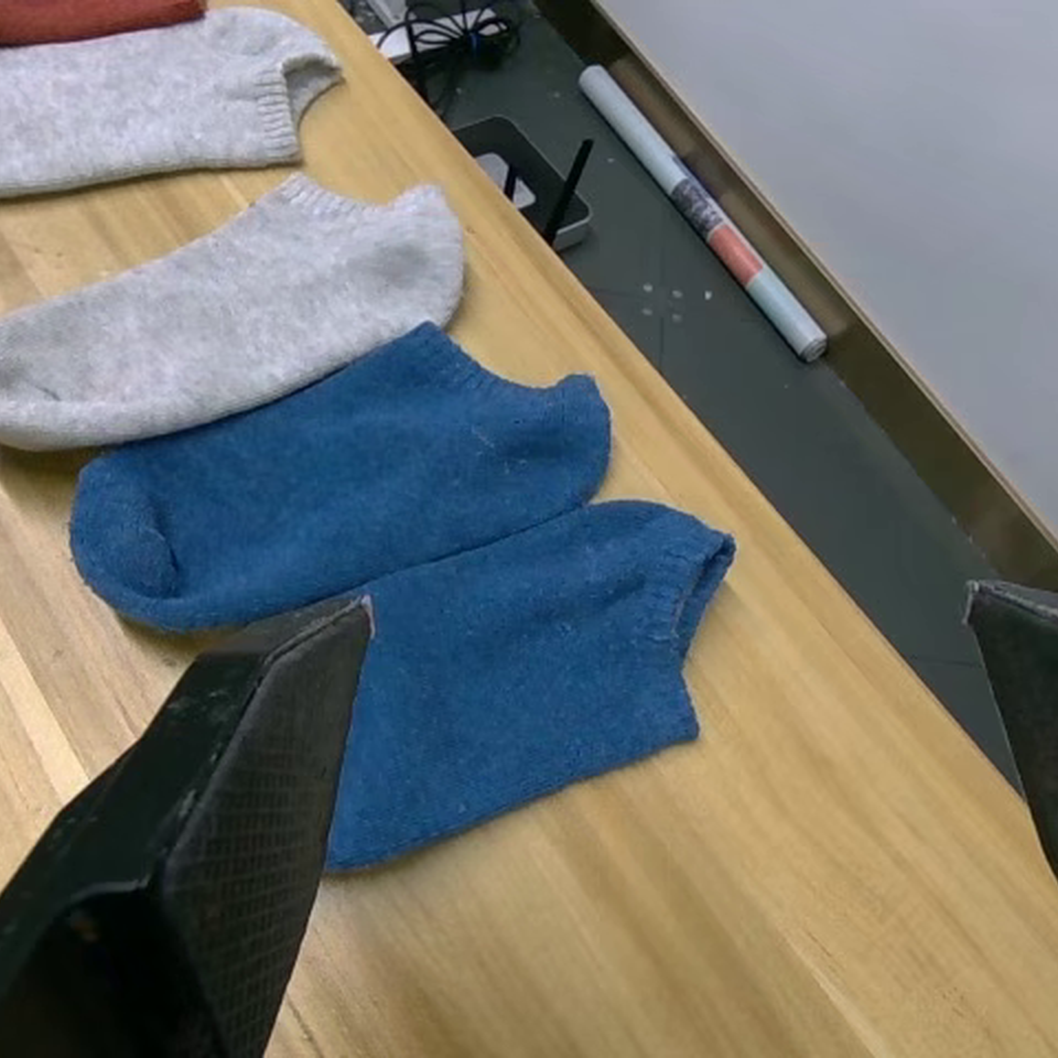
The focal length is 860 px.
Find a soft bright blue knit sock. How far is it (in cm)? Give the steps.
Pixel: (415, 457)
Edge pixels: (89, 581), (592, 380)
Size in pixels = √((592 − 89)² + (581 − 380)²) = 542 px
Physical size ≈ 18.0 cm
Depth = focal length × physical size ÷ size in pixels = 860 × 18.0 ÷ 542 = 28.6 cm
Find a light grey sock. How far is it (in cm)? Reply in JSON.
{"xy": [314, 276], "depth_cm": 33.2}
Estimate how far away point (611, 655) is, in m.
0.27
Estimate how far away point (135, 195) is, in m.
0.34
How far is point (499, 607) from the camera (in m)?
0.28
